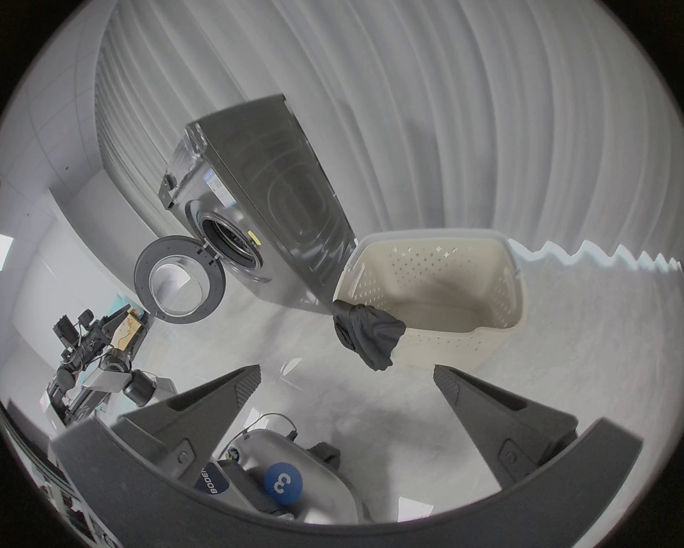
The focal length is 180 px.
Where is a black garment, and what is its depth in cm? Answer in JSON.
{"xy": [367, 330], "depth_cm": 35.2}
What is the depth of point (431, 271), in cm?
52.7
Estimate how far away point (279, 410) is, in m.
0.62
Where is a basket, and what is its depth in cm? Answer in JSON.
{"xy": [452, 284], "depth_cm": 52.4}
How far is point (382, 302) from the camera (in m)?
0.64
